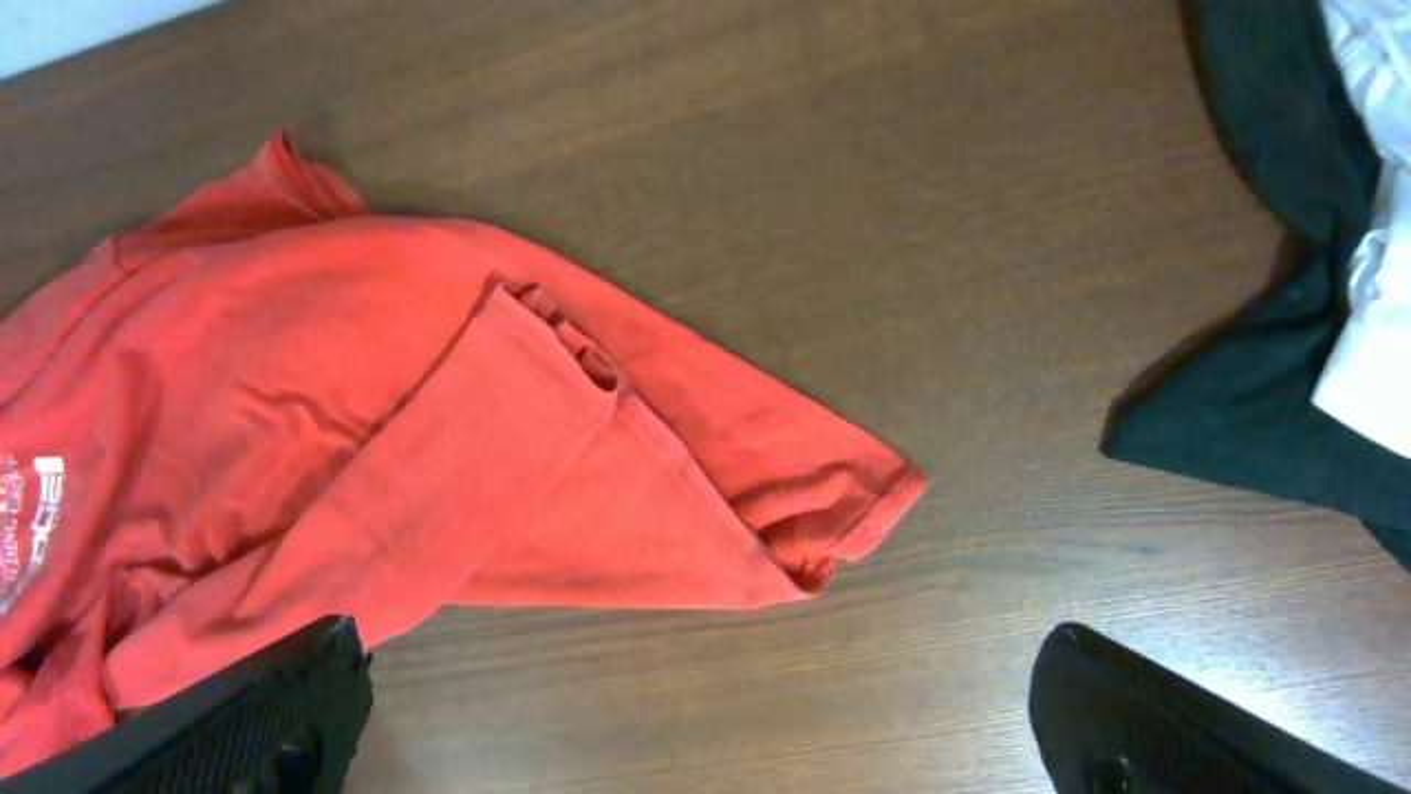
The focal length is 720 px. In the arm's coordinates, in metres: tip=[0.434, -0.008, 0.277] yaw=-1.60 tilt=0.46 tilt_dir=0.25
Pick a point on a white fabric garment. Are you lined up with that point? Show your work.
White fabric garment: at (1363, 387)
Going straight down, the gripper lands at: (777, 468)
Offset right in the image ≈ 0.269 m
Offset up in the image ≈ 0.042 m
Image right, in the arm's axes = (cos(yaw), sin(yaw)) = (cos(-1.60), sin(-1.60)) = (-0.029, -1.000)
Image up, in the arm's axes = (-sin(yaw), cos(yaw)) = (1.000, -0.029)
Move = offset right × image right + offset up × image up = 0.269 × (-0.029, -1.000) + 0.042 × (1.000, -0.029) = (0.034, -0.270) m
Goal = tip + move = (0.434, -0.008) + (0.034, -0.270) = (0.468, -0.278) m
Distance to move = √(0.034² + (-0.270)²) = 0.272 m
Lined up (within 0.02 m)? 0.272 ≥ 0.02, so no
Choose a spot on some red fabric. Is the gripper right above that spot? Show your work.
Red fabric: at (375, 426)
Going straight down, the gripper lands at: (777, 468)
Offset right in the image ≈ -0.227 m
Offset up in the image ≈ 0.020 m
Image right, in the arm's axes = (cos(yaw), sin(yaw)) = (cos(-1.60), sin(-1.60)) = (-0.029, -1.000)
Image up, in the arm's axes = (-sin(yaw), cos(yaw)) = (1.000, -0.029)
Move = offset right × image right + offset up × image up = -0.227 × (-0.029, -1.000) + 0.020 × (1.000, -0.029) = (0.027, 0.226) m
Goal = tip + move = (0.434, -0.008) + (0.027, 0.226) = (0.461, 0.218) m
Distance to move = √(0.027² + 0.226²) = 0.228 m
Lined up (within 0.02 m)? 0.228 ≥ 0.02, so no
